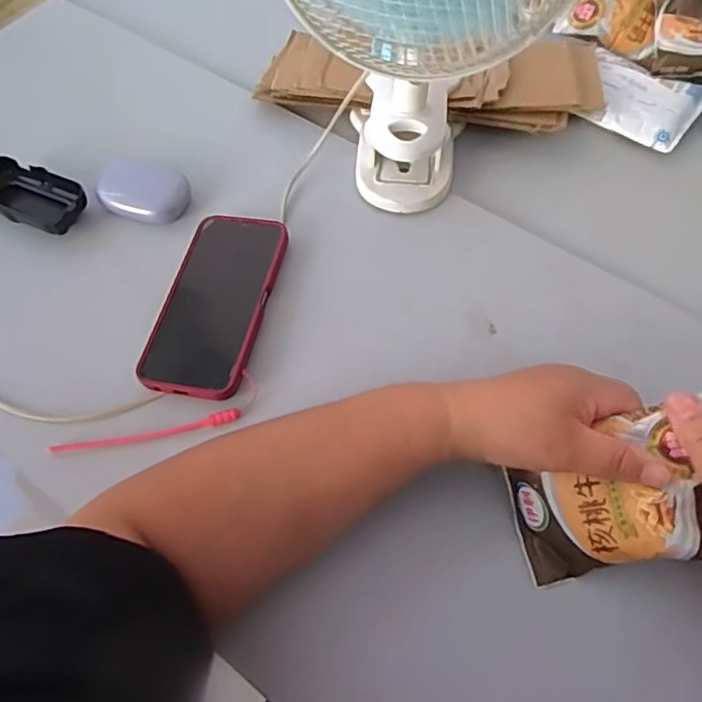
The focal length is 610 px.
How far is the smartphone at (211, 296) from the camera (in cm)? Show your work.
Edges: (242, 217), (181, 395)
Physical span across the line of sight ≈ 15.0 cm
Apparent span = √((242 − 181)² + (395 − 217)²) = 188 px
Distance from the camera = focal length × physical span ÷ apparent span = 610 × 15.0 ÷ 188 = 48.7 cm
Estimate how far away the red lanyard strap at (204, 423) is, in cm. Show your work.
Edges: (53, 451), (241, 413)
Physical span across the line of sight ≈ 14.1 cm
Apparent span = √((241 − 53)² + (451 − 413)²) = 192 px
Distance from the camera = focal length × physical span ÷ apparent span = 610 × 14.1 ÷ 192 = 44.8 cm
